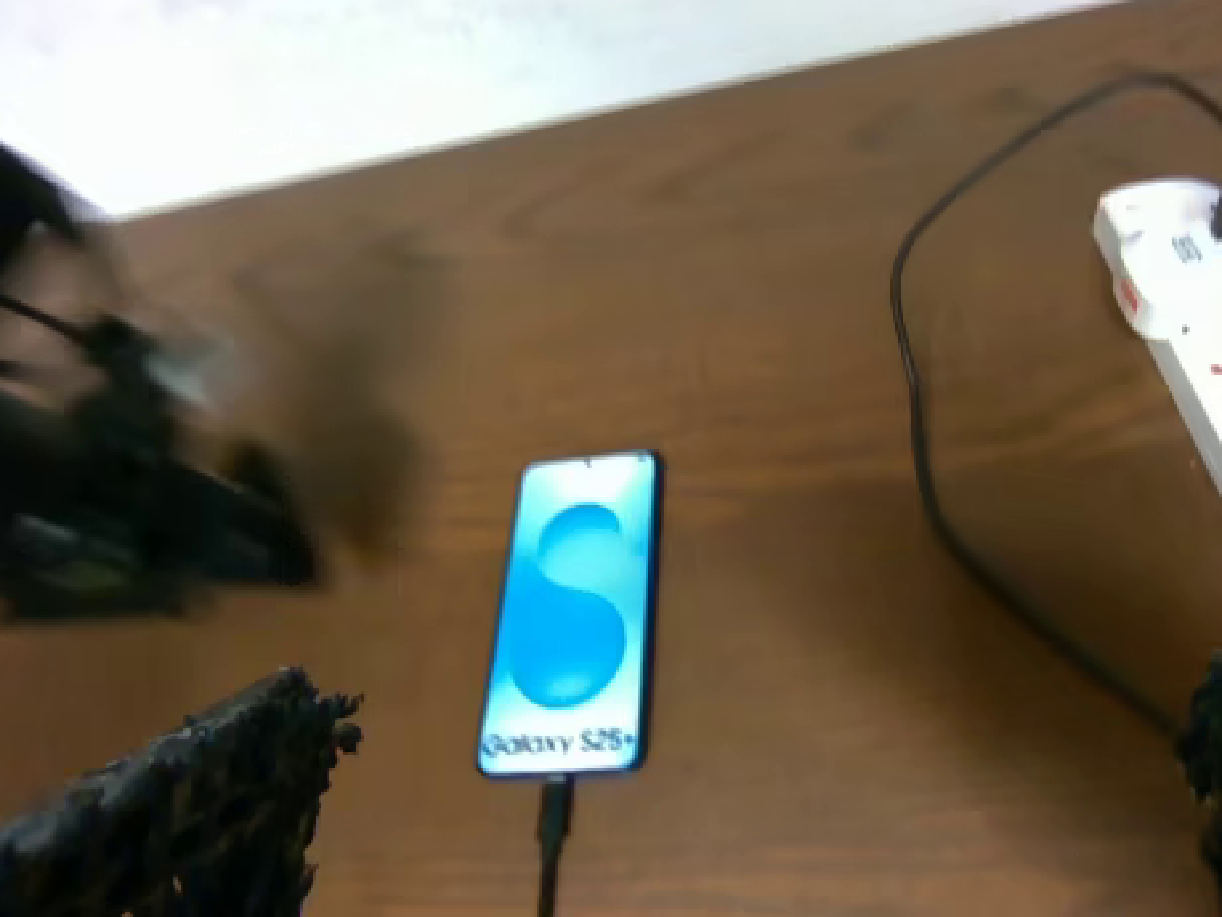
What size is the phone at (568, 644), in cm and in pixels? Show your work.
Physical size ~ 15.5 cm
Opposite edges: (560, 771), (581, 458)
Apparent size = sqrt((581 - 560)**2 + (771 - 458)**2) = 314 px
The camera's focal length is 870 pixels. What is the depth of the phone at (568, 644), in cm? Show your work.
Depth = focal length * physical size / apparent size = 870 * 15.5 / 314 = 42.9 cm
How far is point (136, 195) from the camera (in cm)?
64.5
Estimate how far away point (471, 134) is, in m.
0.628
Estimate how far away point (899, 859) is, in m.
0.321
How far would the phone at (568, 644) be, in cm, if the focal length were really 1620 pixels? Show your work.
Depth = focal length * physical size / apparent size = 1620 * 15.5 / 314 = 80.0 cm
